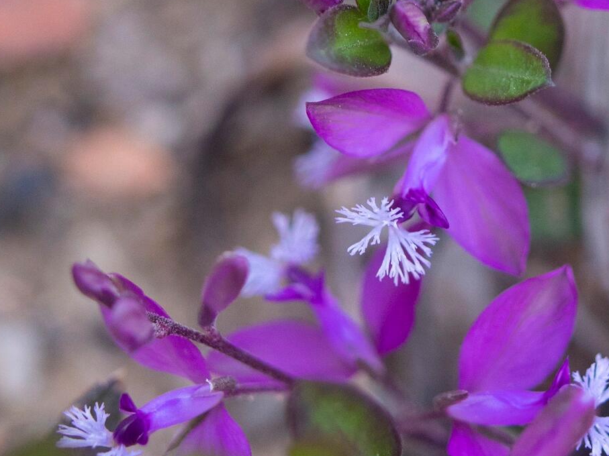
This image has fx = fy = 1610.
[request] Tell me how far it is between the purple flower at [430, 175] and the magenta petal at [283, 354]. [cm]
[reply] 1.5 centimetres
[request] What depth does the camera see the magenta petal at [283, 354] at?
A. 26.0 centimetres B. 9.5 centimetres C. 15.7 centimetres D. 5.8 centimetres
[reply] B
[request] What's the end-to-end length of the purple flower at [430, 175]? [cm]
[reply] 1.4 centimetres
